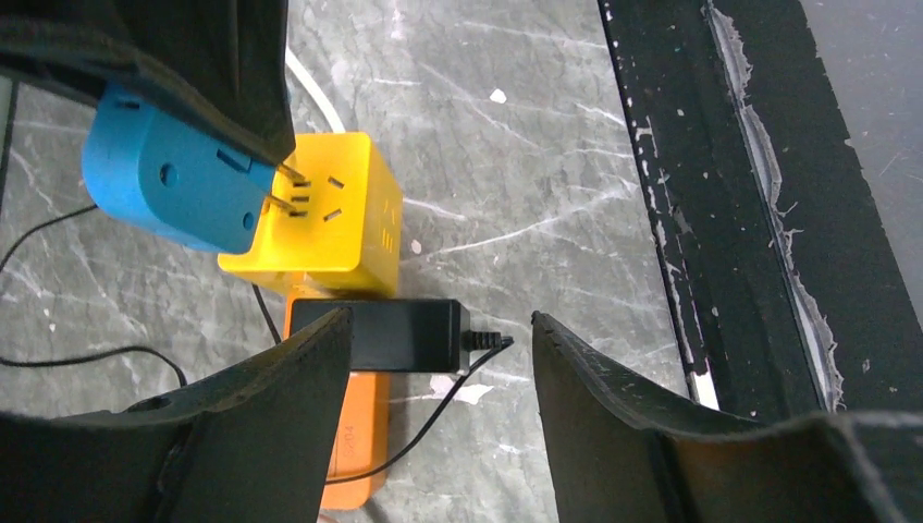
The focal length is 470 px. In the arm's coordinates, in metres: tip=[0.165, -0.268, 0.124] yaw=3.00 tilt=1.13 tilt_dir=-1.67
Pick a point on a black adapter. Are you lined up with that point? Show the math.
Black adapter: pixel (415, 337)
Going straight down, the gripper lands at: (455, 332)
Gap right in the image ≈ -0.016 m
Gap up in the image ≈ -0.001 m
Image right, in the arm's axes = (cos(yaw), sin(yaw)) = (cos(3.00), sin(3.00)) = (-0.990, 0.141)
Image up, in the arm's axes = (-sin(yaw), cos(yaw)) = (-0.141, -0.990)
Move = gap right · image right + gap up · image up = -0.016 · (-0.990, 0.141) + (-0.001) · (-0.141, -0.990) = (0.016, -0.001) m
Goal = tip + move = (0.165, -0.268) + (0.016, -0.001) = (0.181, -0.269) m
Distance to move = √(0.016² + (-0.001)²) = 0.016 m
Lined up (within 0.02 m)? 0.016 < 0.02, so yes
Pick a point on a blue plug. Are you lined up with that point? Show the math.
Blue plug: pixel (171, 180)
Going straight down, the gripper lands at: (455, 332)
Gap right in the image ≈ -0.065 m
Gap up in the image ≈ 0.031 m
Image right, in the arm's axes = (cos(yaw), sin(yaw)) = (cos(3.00), sin(3.00)) = (-0.990, 0.141)
Image up, in the arm's axes = (-sin(yaw), cos(yaw)) = (-0.141, -0.990)
Move = gap right · image right + gap up · image up = -0.065 · (-0.990, 0.141) + 0.031 · (-0.141, -0.990) = (0.060, -0.040) m
Goal = tip + move = (0.165, -0.268) + (0.060, -0.040) = (0.225, -0.308) m
Distance to move = √(0.060² + (-0.040)²) = 0.072 m
Lined up (within 0.02 m)? 0.072 ≥ 0.02, so no
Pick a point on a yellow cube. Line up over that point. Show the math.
Yellow cube: pixel (328, 245)
Going straight down, the gripper lands at: (455, 332)
Gap right in the image ≈ -0.048 m
Gap up in the image ≈ 0.032 m
Image right, in the arm's axes = (cos(yaw), sin(yaw)) = (cos(3.00), sin(3.00)) = (-0.990, 0.141)
Image up, in the arm's axes = (-sin(yaw), cos(yaw)) = (-0.141, -0.990)
Move = gap right · image right + gap up · image up = -0.048 · (-0.990, 0.141) + 0.032 · (-0.141, -0.990) = (0.043, -0.038) m
Goal = tip + move = (0.165, -0.268) + (0.043, -0.038) = (0.208, -0.306) m
Distance to move = √(0.043² + (-0.038)²) = 0.057 m
Lined up to begin with (within 0.02 m)? 0.057 ≥ 0.02, so no
